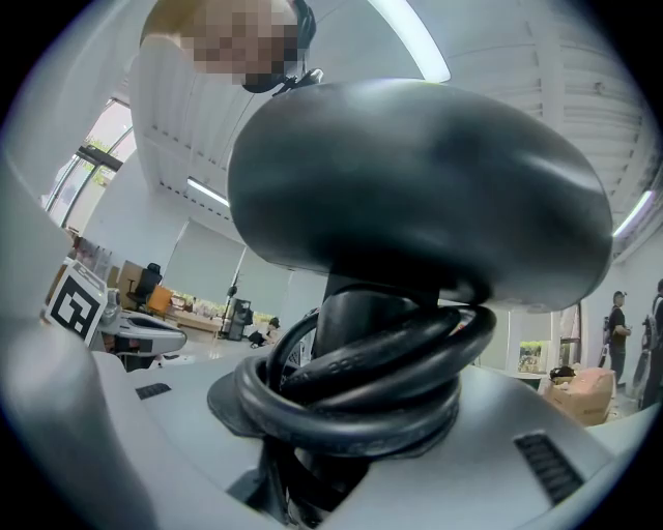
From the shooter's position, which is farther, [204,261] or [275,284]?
[275,284]

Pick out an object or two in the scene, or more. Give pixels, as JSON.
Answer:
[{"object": "coiled cord", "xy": [362, 384]}]

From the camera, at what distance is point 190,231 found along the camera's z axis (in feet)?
9.931

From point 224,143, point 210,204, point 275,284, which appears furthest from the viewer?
point 275,284

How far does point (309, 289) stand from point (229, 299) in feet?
8.723

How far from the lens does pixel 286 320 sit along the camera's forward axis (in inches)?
185.63

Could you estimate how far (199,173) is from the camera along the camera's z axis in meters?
1.963

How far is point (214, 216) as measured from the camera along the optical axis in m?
3.365

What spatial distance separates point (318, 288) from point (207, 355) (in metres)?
3.964

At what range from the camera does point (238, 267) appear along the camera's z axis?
3.878 meters

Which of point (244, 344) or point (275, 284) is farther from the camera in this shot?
point (275, 284)

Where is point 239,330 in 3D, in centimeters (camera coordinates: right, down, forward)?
(-228.1, 156.8, 333.8)

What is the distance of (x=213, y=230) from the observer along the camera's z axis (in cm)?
341.8

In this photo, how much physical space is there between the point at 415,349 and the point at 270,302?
196.07 inches

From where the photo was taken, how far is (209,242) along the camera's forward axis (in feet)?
11.118

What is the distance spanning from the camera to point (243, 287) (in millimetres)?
3965

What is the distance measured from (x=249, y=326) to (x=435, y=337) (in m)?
4.459

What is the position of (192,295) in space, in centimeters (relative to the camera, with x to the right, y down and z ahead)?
(-342.1, 70.1, 300.5)
